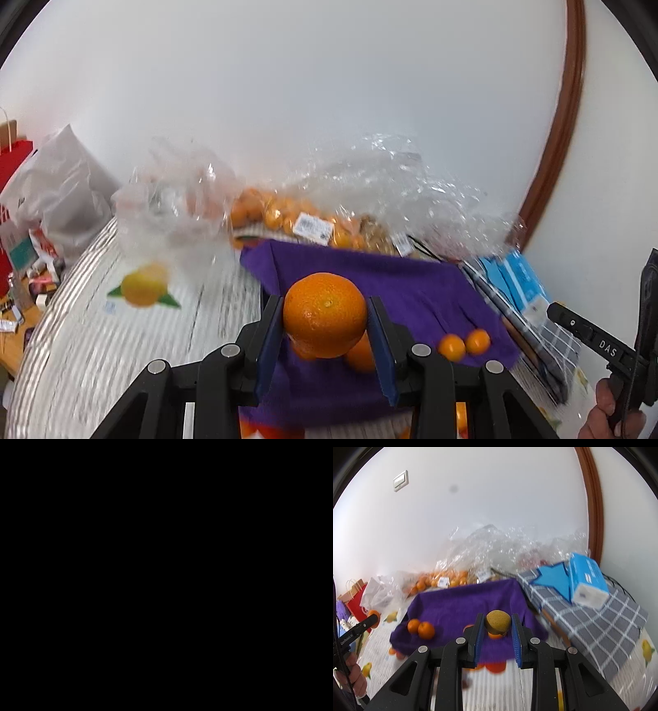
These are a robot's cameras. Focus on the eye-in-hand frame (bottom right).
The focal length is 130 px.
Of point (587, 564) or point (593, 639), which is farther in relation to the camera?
point (587, 564)

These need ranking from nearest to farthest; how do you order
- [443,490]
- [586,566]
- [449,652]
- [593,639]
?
[449,652] < [593,639] < [586,566] < [443,490]

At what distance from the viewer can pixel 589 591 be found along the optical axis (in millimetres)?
207

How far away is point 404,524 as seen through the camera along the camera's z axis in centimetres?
39.8

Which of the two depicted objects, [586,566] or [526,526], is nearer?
[586,566]

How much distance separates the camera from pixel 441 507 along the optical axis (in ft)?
1.26

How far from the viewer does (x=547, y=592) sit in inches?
10.23

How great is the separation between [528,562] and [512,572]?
68 millimetres

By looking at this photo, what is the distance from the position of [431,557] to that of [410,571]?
16.4 cm

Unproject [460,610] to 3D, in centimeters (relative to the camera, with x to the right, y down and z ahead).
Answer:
(-9.9, 6.7, 32.0)

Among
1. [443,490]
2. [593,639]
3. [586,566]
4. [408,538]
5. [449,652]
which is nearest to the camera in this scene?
[449,652]

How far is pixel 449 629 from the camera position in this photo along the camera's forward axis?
10.65 inches

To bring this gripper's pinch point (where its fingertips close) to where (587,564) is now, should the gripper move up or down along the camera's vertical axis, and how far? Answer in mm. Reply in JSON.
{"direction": "up", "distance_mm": 90}

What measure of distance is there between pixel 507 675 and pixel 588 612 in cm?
20.8

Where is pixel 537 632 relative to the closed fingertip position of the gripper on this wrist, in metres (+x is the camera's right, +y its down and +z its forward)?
(0.074, 0.052, 0.086)

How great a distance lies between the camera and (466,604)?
33.7 centimetres

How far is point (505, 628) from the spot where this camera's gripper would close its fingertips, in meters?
0.02

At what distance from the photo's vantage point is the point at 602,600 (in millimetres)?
202

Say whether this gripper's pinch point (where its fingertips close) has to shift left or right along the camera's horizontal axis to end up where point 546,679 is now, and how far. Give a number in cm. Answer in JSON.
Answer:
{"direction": "right", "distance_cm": 2.1}

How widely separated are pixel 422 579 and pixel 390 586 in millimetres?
161

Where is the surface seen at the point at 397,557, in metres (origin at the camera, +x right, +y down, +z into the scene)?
(-0.512, -0.142, 0.478)

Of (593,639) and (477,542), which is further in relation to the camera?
(477,542)

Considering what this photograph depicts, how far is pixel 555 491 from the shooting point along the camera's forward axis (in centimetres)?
34.4

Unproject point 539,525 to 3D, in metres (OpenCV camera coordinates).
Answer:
(0.160, -0.231, 0.424)

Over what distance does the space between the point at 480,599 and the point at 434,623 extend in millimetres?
144

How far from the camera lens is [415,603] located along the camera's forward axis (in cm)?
33.1

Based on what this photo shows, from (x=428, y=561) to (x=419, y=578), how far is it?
0.09 m
